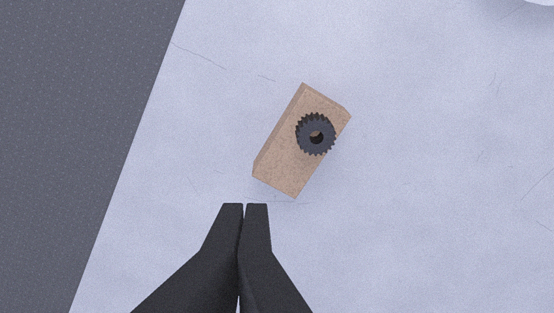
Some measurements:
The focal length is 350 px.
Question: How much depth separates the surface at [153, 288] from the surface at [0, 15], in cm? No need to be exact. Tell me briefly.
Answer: Close to 72 cm.

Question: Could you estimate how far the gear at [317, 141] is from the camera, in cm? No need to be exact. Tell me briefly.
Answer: Roughly 26 cm from the viewpoint.

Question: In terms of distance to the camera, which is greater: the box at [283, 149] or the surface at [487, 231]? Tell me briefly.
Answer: Probably the surface at [487, 231].

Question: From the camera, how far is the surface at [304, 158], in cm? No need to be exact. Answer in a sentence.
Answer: The surface at [304, 158] sits about 28 cm away.

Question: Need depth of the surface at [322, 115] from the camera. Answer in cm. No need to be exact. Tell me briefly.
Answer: 26 cm from the camera.

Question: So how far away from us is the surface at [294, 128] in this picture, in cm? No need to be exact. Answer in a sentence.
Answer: It's roughly 27 cm from the lens.

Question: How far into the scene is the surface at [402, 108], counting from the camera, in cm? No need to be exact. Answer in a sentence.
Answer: The depth is 30 cm.

